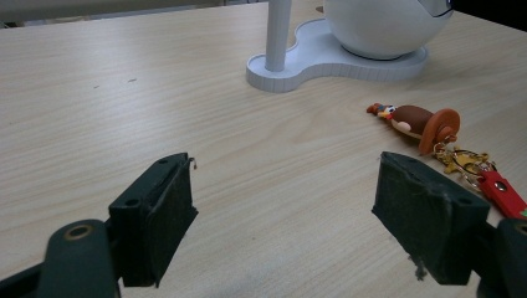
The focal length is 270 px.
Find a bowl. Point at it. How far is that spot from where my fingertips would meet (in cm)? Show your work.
Where the fingertips would meet: at (288, 164), depth: about 11.2 cm
Bowl: at (385, 24), depth: about 25.2 cm
Forward = object depth - fingertip depth = 25.2 - 11.2 = 14.0 cm
Right of the fingertips: about 10.6 cm
Down from the fingertips: about -12.4 cm
Straight-line distance = sqrt(forward^2 + right^2 + down^2) = sqrt(14.0^2 + 10.6^2 + (-12.4)^2) = 21.5 cm
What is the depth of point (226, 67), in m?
0.298
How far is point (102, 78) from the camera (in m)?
0.267
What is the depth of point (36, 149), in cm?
19.3
